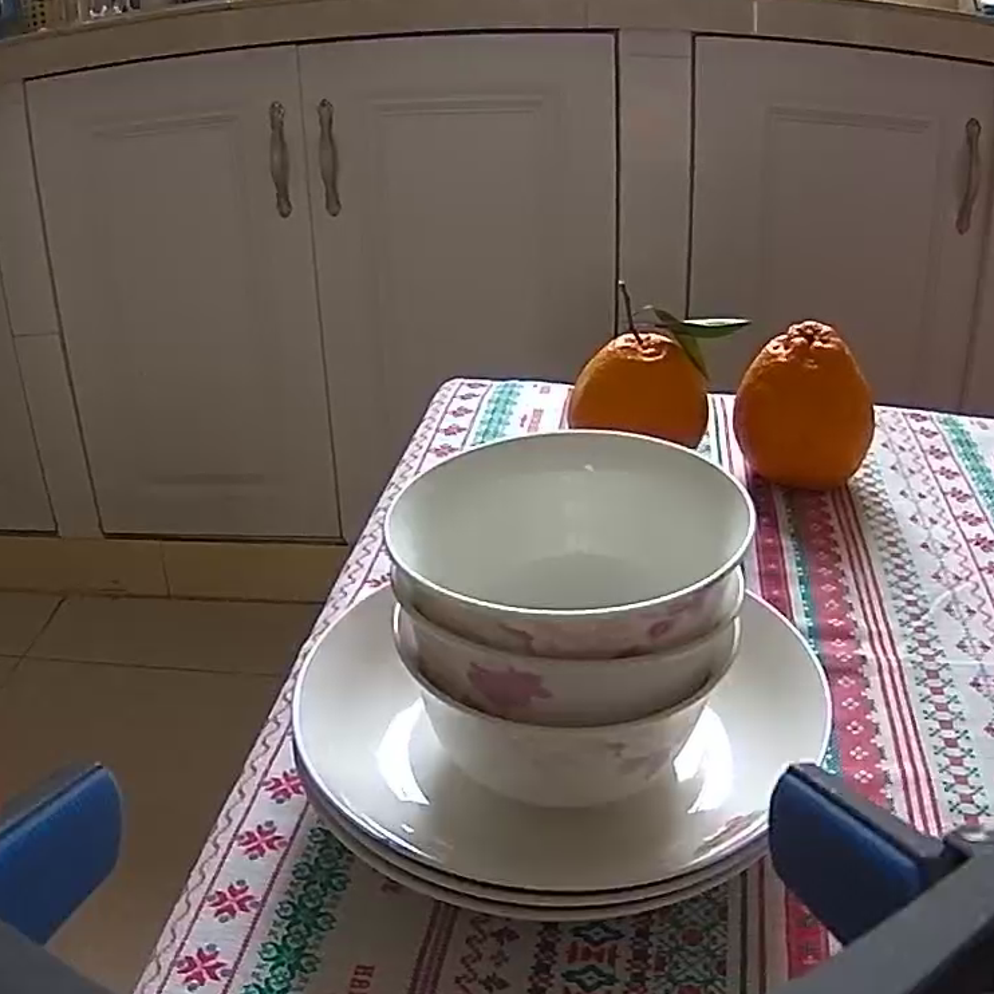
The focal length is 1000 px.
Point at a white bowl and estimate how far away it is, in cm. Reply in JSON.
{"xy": [541, 545], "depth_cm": 32.8}
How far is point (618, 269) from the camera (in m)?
1.154
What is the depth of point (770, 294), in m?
1.141
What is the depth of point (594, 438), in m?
0.337
